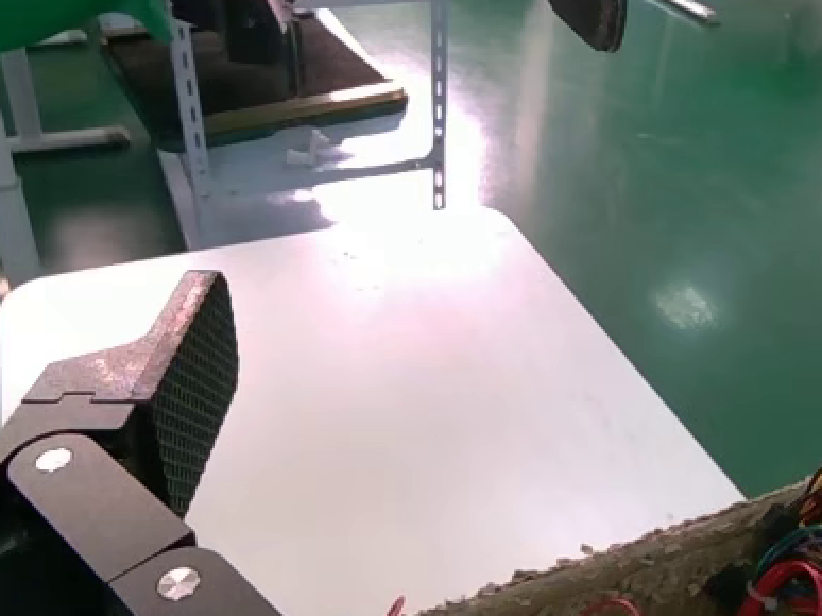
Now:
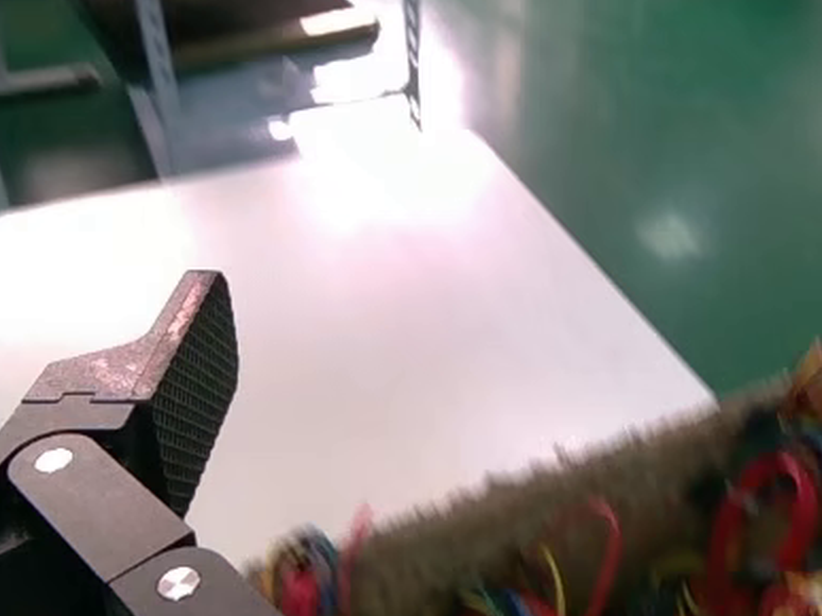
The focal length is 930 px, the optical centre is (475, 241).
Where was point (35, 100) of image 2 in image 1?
[66, 157]
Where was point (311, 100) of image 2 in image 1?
[337, 169]
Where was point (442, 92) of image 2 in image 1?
[466, 162]
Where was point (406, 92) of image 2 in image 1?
[431, 163]
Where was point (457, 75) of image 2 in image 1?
[481, 144]
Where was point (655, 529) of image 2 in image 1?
out of view
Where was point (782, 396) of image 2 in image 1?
[801, 495]
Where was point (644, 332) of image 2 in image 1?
[663, 413]
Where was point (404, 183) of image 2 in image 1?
[429, 257]
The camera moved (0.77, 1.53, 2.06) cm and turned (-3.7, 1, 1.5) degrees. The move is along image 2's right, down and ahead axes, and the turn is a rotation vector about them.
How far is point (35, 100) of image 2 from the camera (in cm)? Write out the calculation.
Match in image 1: (66, 157)
Lens distortion: small
Without the rotation = (66, 157) rotated by (3.7, -1, -1.5) degrees = (40, 106)
Shift in y = 106 - 100 = 6 px, too small to triangulate
Estimated depth ≈ 250.8 cm
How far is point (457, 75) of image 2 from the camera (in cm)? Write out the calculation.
Match in image 1: (481, 144)
Lens distortion: small
Without the rotation = (481, 144) rotated by (3.7, -1, -1.5) degrees = (461, 83)
Shift in y = 83 - 75 = 8 px, too small to triangulate
Estimated depth ≈ 256.6 cm
